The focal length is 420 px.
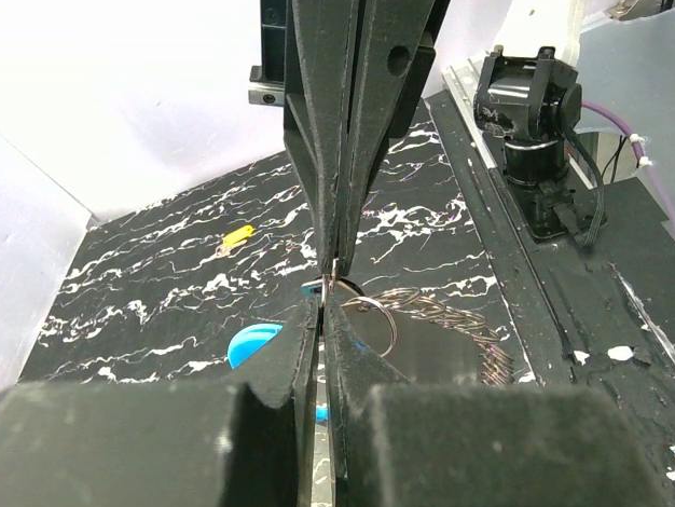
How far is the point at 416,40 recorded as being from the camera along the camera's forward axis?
5.60 inches

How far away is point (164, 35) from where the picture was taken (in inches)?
24.07

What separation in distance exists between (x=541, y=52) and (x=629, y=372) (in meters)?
0.280

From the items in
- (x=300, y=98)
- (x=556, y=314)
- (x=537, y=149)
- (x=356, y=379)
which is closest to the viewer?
(x=356, y=379)

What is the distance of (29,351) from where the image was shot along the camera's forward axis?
0.665 m

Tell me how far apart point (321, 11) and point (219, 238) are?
1.805 ft

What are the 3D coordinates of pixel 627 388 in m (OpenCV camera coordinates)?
(0.227, 0.106, 0.332)

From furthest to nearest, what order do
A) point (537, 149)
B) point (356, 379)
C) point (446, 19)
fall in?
point (446, 19)
point (537, 149)
point (356, 379)

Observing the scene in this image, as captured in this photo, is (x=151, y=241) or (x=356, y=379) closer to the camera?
(x=356, y=379)

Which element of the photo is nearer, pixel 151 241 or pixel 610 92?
pixel 610 92

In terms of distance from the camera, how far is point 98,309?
0.661 meters

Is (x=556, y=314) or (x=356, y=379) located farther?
(x=556, y=314)

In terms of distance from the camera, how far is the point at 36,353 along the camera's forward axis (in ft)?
2.147

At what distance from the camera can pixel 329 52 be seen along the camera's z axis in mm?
140

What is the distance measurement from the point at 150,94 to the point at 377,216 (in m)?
0.434

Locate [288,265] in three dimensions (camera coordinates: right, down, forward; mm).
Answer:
(-65, 16, 557)

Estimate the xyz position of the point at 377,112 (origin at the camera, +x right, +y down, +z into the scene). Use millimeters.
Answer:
(14, -49, 149)

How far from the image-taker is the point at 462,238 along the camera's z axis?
480 mm

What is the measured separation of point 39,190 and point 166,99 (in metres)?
0.322

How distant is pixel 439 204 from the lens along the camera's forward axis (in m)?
0.526

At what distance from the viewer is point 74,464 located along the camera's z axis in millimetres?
29

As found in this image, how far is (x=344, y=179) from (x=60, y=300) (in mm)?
758

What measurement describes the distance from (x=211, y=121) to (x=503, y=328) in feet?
1.885
